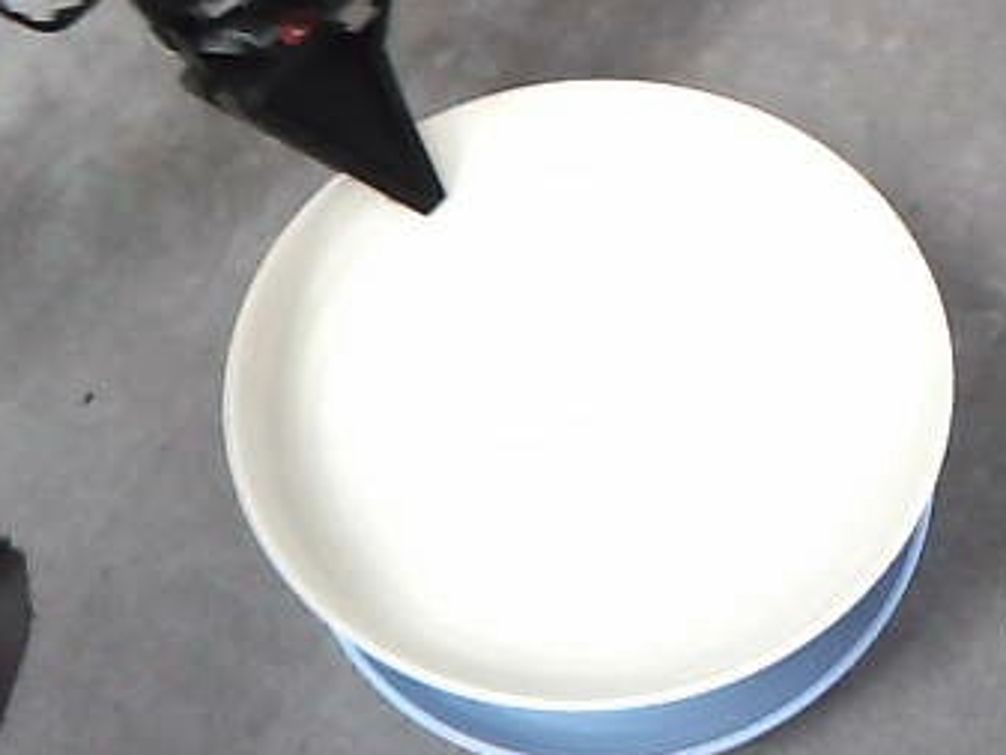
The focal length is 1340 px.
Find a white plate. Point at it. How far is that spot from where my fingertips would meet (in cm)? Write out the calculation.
Where the fingertips would meet: at (530, 578), depth ~ 12.3 cm
White plate: at (601, 398), depth ~ 39.3 cm
Ahead = object depth - fingertip depth = 39.3 - 12.3 = 27.0 cm
Right of the fingertips ~ 2.3 cm
Down from the fingertips ~ 1.2 cm
Total distance = sqrt(ahead**2 + right**2 + down**2) = sqrt(27.0**2 + 2.3**2 + 1.2**2) = 27.1 cm
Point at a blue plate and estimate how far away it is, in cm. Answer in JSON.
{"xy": [732, 717], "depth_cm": 35.6}
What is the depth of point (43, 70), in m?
0.621
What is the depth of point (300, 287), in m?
0.404
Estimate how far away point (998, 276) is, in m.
0.455
